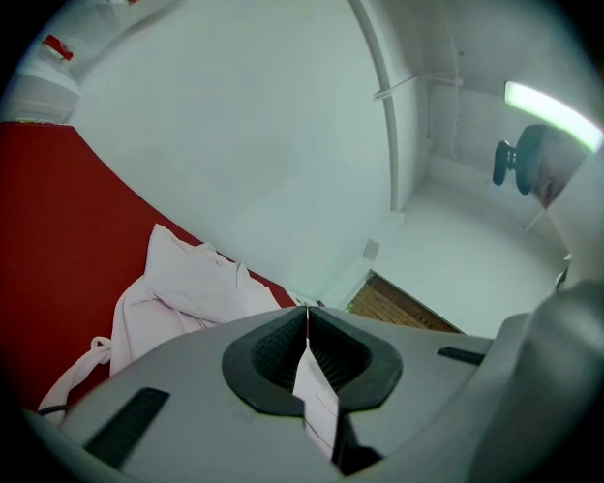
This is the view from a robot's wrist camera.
the spot at pixel <223, 161> depth (from camera): 41.5 cm
lens-to-spot at pixel <377, 169> distance: 100.8 cm
distance between the spot at pixel <223, 161> and the spot at pixel <377, 169>: 109.0 cm
the spot at pixel <167, 242> depth (from camera): 28.0 cm
viewer distance to the spot at pixel <381, 269>: 145.5 cm
camera range to the spot at pixel <398, 180>: 118.9 cm
viewer distance to the spot at pixel <385, 270>: 143.2 cm
Euclidean distance the spot at pixel <381, 269> to the spot at pixel <398, 180>: 93.1 cm
